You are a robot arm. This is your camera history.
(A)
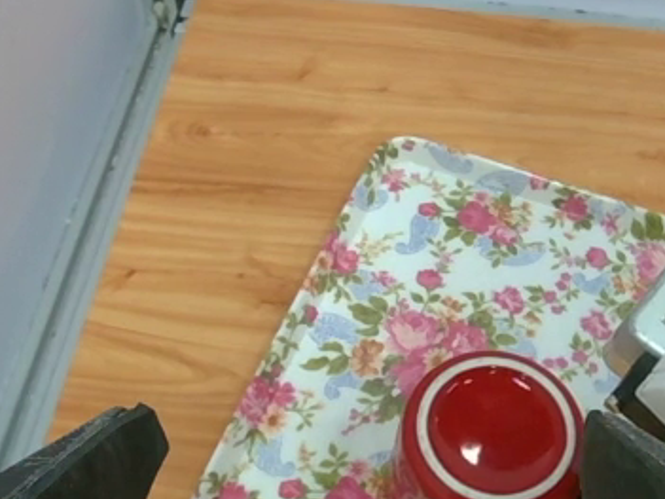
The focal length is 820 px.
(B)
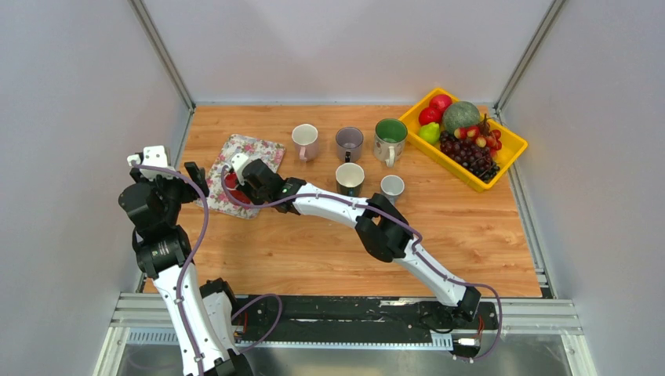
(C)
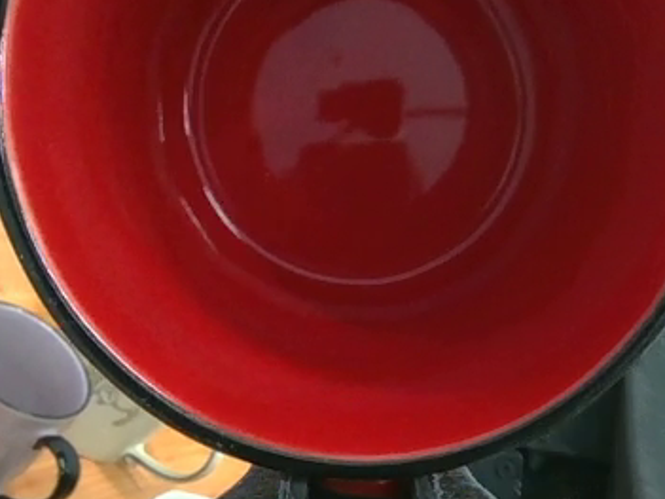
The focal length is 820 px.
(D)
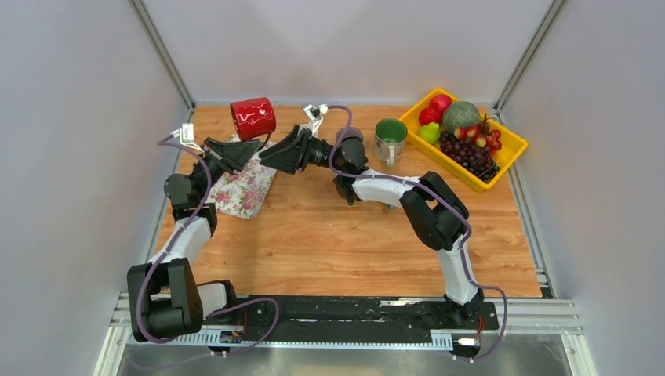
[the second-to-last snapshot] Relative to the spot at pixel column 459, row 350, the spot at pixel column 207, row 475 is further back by 20.4 in.
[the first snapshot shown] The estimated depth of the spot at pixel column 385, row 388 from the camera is 17.9 in.
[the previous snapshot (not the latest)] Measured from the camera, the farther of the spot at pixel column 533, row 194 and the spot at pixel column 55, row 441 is the spot at pixel column 55, row 441.
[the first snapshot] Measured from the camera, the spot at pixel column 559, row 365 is 18.2 in away.
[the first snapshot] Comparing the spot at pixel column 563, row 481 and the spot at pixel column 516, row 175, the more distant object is the spot at pixel column 516, row 175.
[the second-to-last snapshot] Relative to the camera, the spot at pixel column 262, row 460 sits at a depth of 4.1 in.
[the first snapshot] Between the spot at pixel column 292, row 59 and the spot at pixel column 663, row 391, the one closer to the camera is the spot at pixel column 663, row 391.
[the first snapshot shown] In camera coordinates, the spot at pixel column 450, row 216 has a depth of 20.7 in.
